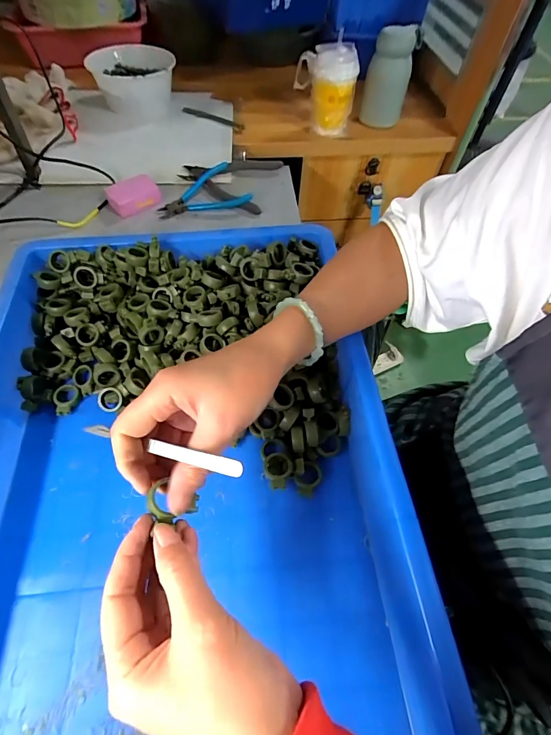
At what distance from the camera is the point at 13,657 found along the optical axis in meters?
0.28

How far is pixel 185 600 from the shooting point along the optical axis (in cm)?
18.7

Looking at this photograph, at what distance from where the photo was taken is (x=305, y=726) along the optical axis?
0.17 m

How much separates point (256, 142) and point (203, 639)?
2.573ft

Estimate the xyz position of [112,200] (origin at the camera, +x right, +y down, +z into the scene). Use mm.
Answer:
(-263, -268, 585)

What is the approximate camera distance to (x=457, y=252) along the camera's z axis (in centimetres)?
29.6

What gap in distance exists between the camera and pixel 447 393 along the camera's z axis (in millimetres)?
486

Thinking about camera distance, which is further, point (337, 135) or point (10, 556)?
point (337, 135)

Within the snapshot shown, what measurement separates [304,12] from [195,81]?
0.876ft

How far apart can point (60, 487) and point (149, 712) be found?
0.767 feet

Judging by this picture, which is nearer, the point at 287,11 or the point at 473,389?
the point at 473,389

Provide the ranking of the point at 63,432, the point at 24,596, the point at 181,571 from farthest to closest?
the point at 63,432 → the point at 24,596 → the point at 181,571

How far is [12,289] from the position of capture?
1.290 feet

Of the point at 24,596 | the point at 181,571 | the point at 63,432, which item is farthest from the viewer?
the point at 63,432

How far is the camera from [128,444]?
23.9 centimetres

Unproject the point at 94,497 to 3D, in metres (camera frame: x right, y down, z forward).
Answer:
(-0.173, 0.124, 0.341)

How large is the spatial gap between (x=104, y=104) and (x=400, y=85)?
0.60 metres

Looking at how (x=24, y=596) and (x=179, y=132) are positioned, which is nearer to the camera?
(x=24, y=596)

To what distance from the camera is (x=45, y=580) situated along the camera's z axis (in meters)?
0.30

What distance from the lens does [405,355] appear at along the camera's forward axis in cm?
131.1

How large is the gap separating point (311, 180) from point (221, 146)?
213 millimetres

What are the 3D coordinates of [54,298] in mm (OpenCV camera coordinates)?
(-260, -81, 424)

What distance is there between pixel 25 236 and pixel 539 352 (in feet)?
2.22
